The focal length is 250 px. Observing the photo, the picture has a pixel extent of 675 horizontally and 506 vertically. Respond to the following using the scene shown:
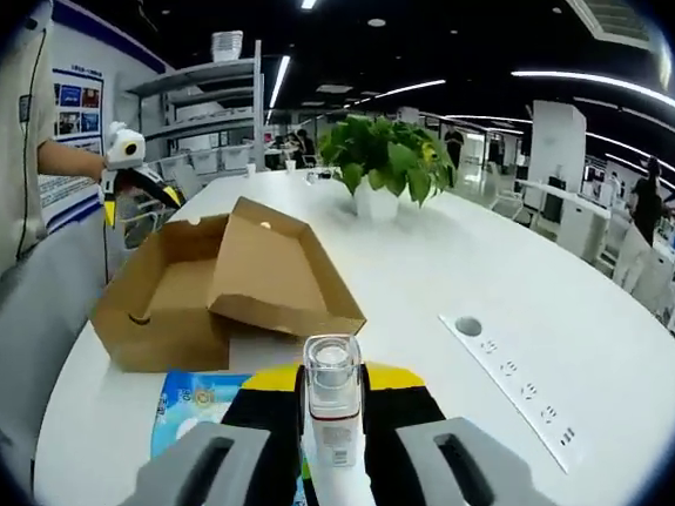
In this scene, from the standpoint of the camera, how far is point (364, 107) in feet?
18.084

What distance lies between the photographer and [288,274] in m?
0.350

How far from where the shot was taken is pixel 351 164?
21.27 inches

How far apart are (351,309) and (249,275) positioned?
0.127m

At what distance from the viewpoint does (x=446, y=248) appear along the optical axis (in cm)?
51.7

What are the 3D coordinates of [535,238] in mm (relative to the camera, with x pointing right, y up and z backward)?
(621, 47, -592)

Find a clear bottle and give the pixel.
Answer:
(333, 384)

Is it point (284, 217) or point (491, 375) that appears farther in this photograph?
point (284, 217)

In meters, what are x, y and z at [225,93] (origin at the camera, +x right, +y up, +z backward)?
(-1.539, 2.243, -2.681)

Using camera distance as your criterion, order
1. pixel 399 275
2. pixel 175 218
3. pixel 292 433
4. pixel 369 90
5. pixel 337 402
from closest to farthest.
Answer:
1. pixel 292 433
2. pixel 337 402
3. pixel 399 275
4. pixel 175 218
5. pixel 369 90

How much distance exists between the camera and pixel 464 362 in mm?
241

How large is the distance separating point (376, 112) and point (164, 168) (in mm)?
5305

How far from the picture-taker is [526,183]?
2.436 meters

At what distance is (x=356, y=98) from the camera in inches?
211.66

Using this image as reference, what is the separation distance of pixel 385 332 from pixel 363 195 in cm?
43.3

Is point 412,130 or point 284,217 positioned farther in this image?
point 412,130

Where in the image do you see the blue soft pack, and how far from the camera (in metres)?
[195, 407], 0.147 metres

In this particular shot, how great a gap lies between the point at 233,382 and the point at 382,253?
381 millimetres

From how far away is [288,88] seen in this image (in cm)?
498.6
